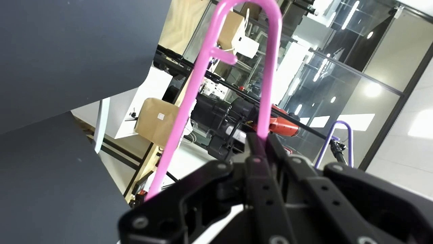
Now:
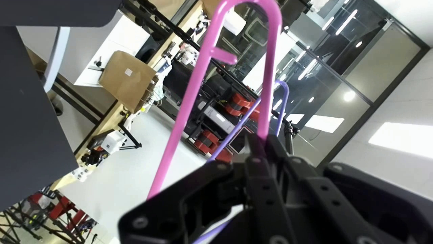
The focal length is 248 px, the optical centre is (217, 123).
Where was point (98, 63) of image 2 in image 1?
[133, 114]
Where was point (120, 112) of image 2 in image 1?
[157, 154]
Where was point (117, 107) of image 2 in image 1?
[153, 150]
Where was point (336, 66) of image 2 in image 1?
[350, 62]
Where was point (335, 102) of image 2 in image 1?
[359, 98]
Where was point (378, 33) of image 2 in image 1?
[391, 22]
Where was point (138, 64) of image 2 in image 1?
[168, 107]
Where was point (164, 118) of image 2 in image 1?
[194, 148]
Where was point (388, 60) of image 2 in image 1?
[407, 46]
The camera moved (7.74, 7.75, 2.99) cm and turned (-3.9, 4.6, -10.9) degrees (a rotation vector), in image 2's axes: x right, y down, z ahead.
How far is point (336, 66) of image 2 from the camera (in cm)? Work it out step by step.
Match in image 1: (350, 62)
Lens distortion: small
Corrected for the turn = (350, 62) rotated by (3.9, -4.6, 10.9) degrees = (338, 71)
Disparity in y = 71 - 66 = 5 px, too small to triangulate
Estimated depth ~ 355.1 cm
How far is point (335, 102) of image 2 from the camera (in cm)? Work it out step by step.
Match in image 1: (359, 98)
Lens distortion: small
Corrected for the turn = (359, 98) rotated by (3.9, -4.6, 10.9) degrees = (338, 107)
Disparity in y = 107 - 102 = 5 px, too small to triangulate
Estimated depth ~ 359.8 cm
